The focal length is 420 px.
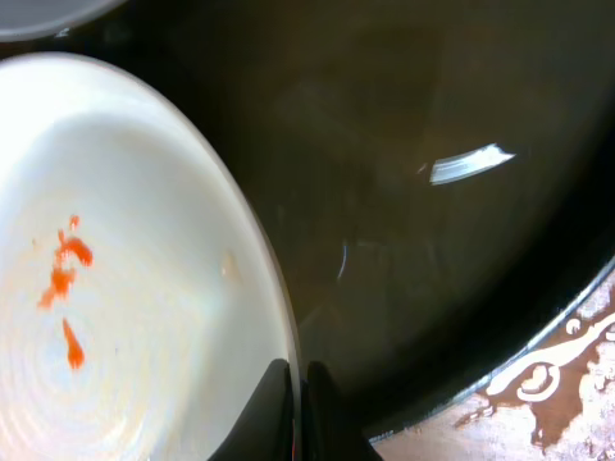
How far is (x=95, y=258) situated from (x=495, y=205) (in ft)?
0.443

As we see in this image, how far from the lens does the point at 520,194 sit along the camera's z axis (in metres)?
0.134

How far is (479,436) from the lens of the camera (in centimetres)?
17.2

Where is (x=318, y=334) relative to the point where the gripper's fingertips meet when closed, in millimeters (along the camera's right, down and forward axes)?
(7, 7, 70)

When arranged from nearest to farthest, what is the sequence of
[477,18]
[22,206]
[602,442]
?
[477,18] → [22,206] → [602,442]

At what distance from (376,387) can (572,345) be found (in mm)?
72

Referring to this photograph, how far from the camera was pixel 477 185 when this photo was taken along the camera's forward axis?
0.136 metres

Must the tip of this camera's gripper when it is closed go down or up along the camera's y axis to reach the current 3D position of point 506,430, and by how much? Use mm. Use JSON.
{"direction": "down", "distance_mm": 46}

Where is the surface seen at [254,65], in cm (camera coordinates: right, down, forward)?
(-1.7, -5.3, 13.3)

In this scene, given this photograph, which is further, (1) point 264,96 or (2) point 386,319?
(2) point 386,319

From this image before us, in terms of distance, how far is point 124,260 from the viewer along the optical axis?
0.446 ft

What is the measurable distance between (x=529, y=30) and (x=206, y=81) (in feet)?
0.324

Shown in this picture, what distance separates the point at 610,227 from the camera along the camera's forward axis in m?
0.118

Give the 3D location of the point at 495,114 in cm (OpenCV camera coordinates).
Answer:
(5.7, -3.5, 12.8)

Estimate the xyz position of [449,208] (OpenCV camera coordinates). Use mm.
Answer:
(47, -7, 140)

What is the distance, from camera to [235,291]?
0.425 ft

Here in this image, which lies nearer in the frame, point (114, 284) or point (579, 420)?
point (114, 284)

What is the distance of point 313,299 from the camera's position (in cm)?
16.0

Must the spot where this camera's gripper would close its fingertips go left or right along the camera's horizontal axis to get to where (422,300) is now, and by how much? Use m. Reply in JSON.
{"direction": "right", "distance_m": 0.045}

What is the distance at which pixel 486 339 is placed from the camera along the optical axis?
0.463 feet

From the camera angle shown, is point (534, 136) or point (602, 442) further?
point (602, 442)

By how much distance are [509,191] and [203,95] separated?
105mm

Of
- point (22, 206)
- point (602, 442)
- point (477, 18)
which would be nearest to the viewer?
point (477, 18)

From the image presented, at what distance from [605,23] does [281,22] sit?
91mm

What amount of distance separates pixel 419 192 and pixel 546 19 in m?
0.059

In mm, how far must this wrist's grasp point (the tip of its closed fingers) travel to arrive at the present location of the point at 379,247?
67

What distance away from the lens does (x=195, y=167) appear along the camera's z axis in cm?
12.6
